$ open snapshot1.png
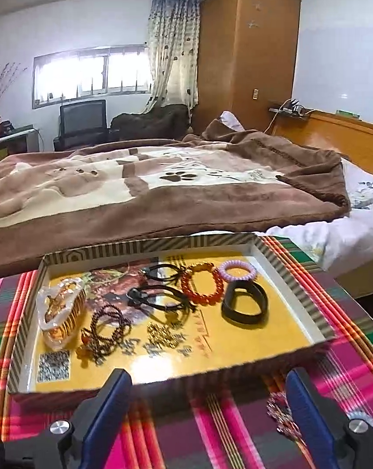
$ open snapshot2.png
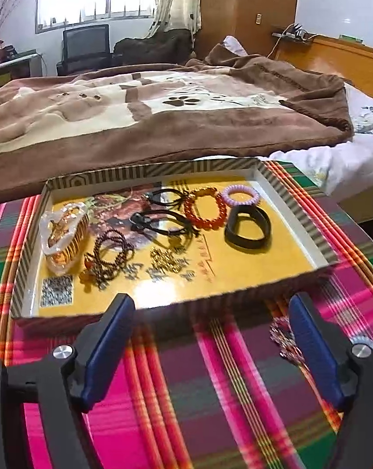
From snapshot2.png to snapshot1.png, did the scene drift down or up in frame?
Down
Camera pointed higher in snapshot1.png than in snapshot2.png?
Yes
